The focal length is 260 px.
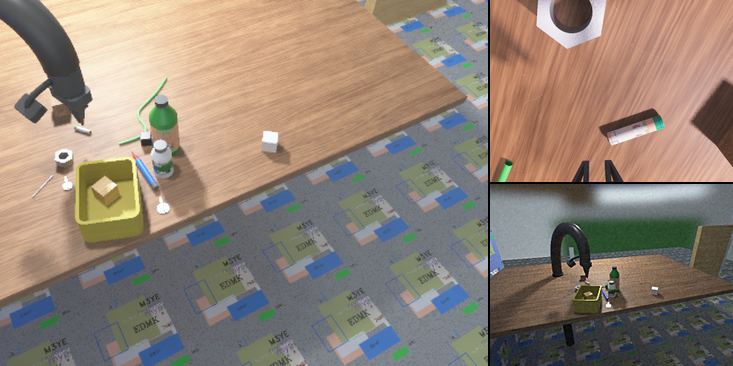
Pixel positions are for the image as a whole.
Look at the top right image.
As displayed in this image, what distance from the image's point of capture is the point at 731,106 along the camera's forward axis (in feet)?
0.687

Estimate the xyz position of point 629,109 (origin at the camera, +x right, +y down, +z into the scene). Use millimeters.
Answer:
(14, 15, 203)

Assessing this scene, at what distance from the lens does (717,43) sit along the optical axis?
7.39 inches

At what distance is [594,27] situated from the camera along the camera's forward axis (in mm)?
155

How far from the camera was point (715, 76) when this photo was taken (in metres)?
0.198

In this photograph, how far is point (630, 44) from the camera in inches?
7.19

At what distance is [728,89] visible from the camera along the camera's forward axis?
8.00 inches

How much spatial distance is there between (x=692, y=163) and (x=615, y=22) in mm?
140

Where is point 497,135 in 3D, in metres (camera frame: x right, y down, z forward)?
(-0.091, 0.035, 0.203)

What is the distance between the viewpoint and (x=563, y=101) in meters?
0.196

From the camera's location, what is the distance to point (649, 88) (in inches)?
7.77

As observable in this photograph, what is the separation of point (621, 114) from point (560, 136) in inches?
2.05

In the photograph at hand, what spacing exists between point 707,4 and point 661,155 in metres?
0.124

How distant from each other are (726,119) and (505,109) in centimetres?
17.5
